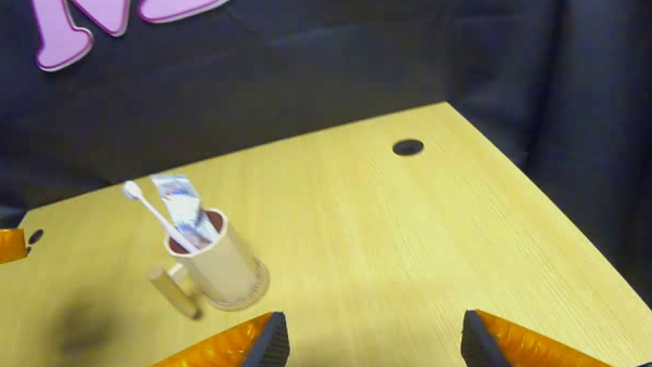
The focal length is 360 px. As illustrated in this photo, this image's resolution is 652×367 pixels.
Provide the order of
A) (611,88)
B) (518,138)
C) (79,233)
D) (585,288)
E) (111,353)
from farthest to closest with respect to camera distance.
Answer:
(518,138)
(79,233)
(611,88)
(111,353)
(585,288)

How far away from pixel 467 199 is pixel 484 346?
368mm

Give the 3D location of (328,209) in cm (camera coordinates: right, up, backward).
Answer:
(0.3, -4.3, -49.9)

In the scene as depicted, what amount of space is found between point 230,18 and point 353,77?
250mm

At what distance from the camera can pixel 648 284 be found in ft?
1.424

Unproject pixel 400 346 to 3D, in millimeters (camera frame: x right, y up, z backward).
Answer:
(67, -182, -300)

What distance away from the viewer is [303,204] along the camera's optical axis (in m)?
0.521

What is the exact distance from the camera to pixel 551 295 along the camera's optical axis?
0.292 meters

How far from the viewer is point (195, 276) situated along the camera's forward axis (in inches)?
14.27

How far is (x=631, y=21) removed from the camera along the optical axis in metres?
0.339

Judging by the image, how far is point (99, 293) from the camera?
43.5cm

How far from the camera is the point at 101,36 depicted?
43.8 centimetres

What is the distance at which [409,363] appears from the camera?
0.929ft

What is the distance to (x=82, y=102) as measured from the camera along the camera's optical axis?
1.710 ft

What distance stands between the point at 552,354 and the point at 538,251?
0.304 meters

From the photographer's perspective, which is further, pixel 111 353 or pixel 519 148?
pixel 519 148

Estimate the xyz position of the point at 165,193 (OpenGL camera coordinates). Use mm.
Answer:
(-172, -13, -344)

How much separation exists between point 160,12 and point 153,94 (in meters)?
0.172

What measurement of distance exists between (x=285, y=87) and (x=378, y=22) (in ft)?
0.683

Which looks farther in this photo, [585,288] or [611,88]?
[611,88]

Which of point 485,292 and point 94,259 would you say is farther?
point 94,259

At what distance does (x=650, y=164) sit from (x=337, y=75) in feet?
1.978

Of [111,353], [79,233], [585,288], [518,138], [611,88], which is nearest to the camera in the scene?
[585,288]
